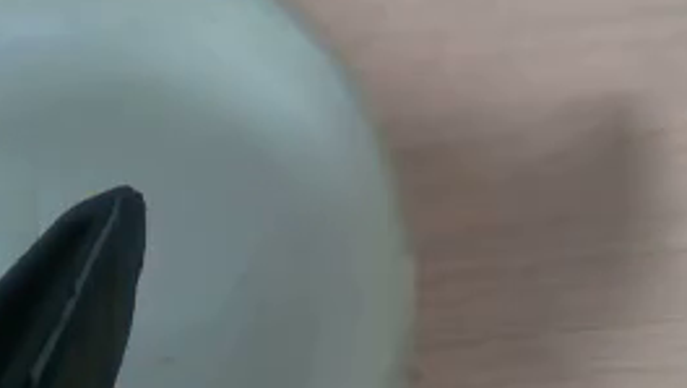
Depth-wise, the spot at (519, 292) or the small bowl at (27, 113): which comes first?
spot at (519, 292)
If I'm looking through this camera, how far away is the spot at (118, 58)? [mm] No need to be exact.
199
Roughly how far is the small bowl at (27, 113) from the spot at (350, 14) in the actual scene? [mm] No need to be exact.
76
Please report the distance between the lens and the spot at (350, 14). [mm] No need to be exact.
195
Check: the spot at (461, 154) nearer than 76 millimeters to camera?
No
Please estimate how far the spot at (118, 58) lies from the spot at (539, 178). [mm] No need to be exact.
98
